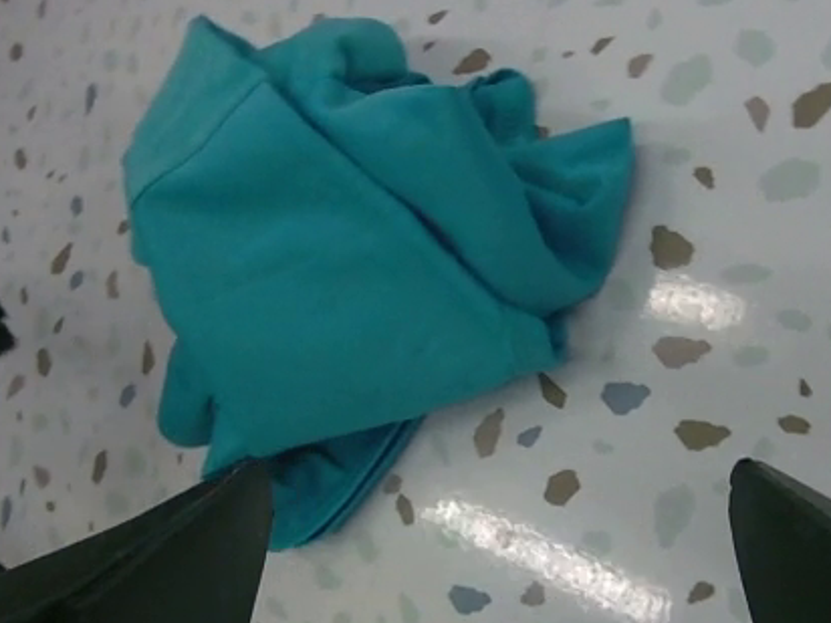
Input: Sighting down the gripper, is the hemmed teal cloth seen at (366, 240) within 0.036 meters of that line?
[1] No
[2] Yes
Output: [1]
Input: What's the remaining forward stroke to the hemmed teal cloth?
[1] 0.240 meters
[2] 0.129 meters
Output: [2]
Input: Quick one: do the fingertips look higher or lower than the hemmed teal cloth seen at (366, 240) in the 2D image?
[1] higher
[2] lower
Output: [2]
